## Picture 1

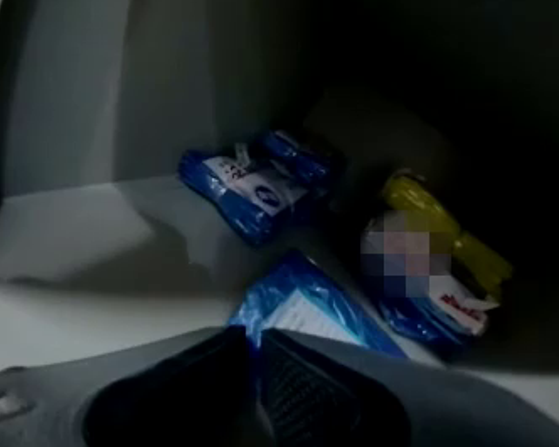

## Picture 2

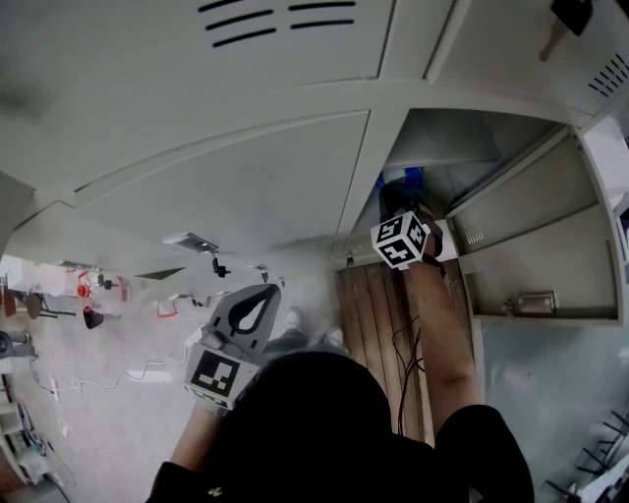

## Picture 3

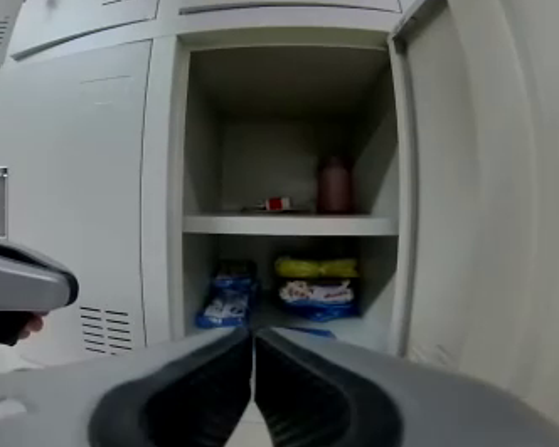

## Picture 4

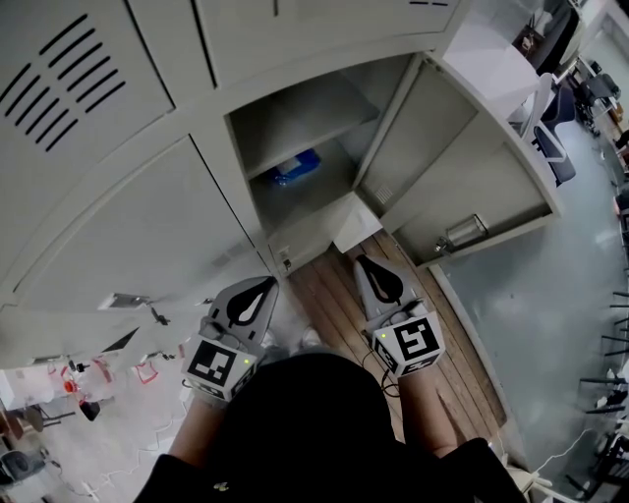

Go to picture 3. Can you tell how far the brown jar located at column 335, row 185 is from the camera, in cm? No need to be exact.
about 58 centimetres
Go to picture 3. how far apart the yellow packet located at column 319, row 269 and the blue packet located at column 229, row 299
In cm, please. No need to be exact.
about 19 centimetres
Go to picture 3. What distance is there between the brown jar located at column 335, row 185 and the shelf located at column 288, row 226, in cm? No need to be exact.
about 32 centimetres
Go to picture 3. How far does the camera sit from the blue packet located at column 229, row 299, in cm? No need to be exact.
about 49 centimetres
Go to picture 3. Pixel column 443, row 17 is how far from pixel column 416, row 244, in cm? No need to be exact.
about 21 centimetres
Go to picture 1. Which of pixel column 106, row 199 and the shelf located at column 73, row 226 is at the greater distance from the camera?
pixel column 106, row 199
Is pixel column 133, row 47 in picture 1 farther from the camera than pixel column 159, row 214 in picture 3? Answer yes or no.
no
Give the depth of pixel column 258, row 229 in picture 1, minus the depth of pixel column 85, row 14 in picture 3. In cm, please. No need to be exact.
-3 centimetres
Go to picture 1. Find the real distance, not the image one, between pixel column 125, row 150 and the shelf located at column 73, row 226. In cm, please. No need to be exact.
about 6 centimetres
